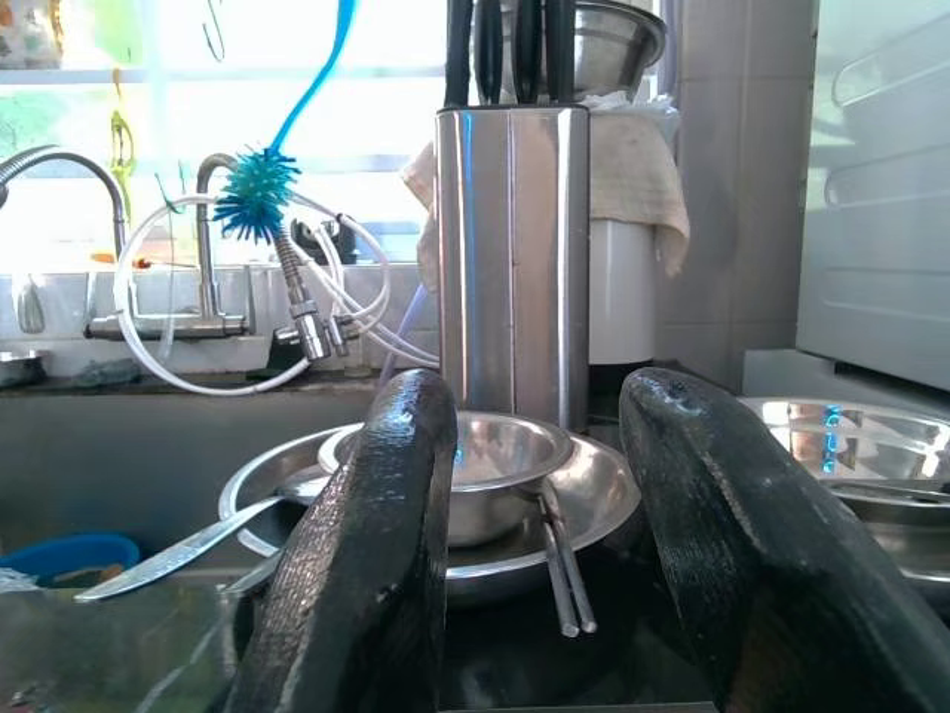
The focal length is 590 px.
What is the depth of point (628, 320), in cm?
58.7
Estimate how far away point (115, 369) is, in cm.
67.2
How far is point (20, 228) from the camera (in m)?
0.716
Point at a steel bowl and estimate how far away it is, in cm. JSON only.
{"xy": [506, 452], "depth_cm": 32.6}
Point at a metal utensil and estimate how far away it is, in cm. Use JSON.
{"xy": [183, 553], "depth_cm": 21.6}
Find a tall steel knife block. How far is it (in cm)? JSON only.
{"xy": [512, 164], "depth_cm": 40.2}
